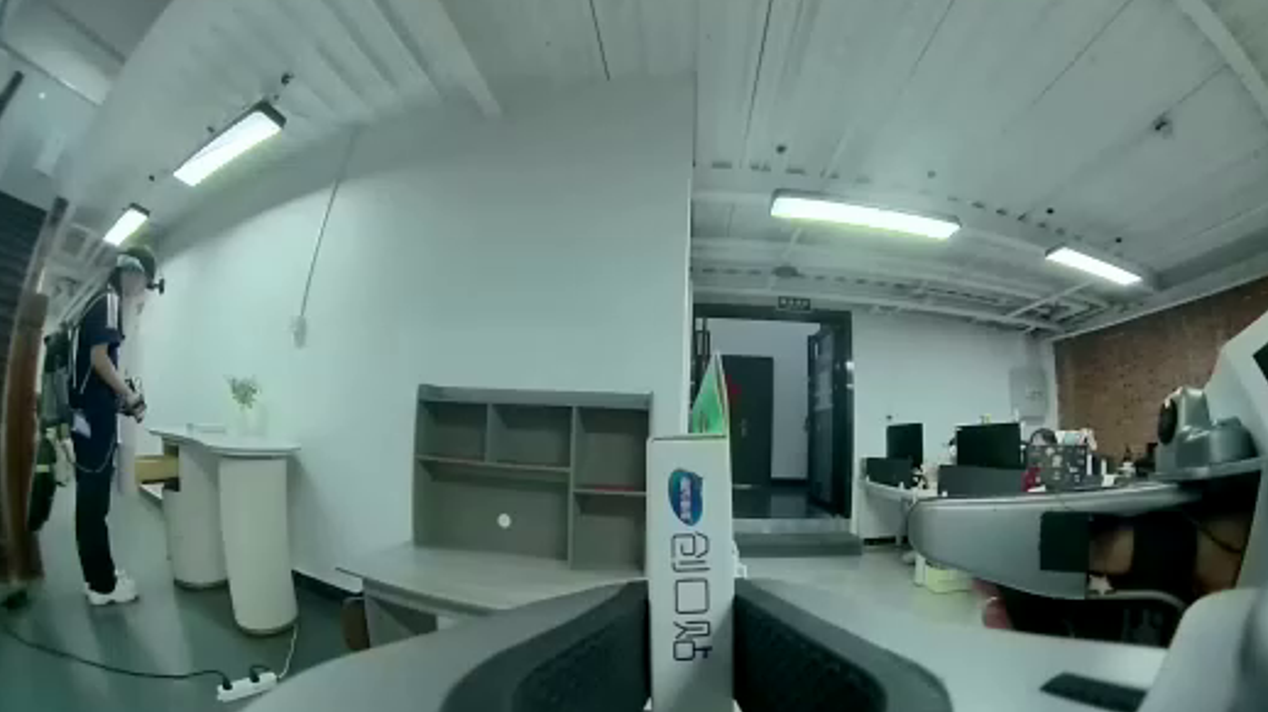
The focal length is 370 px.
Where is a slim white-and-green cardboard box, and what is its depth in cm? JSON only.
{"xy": [691, 620], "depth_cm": 9.2}
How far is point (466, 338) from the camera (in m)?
1.305
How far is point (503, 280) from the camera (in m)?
1.321
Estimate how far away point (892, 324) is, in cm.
388.6
